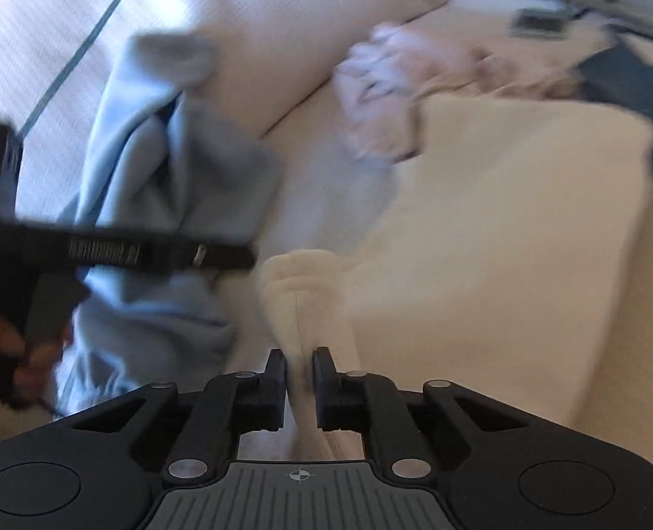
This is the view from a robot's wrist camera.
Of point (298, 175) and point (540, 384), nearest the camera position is point (540, 384).
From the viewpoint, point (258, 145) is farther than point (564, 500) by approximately thirty-seven centimetres.
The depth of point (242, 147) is forty centimetres.
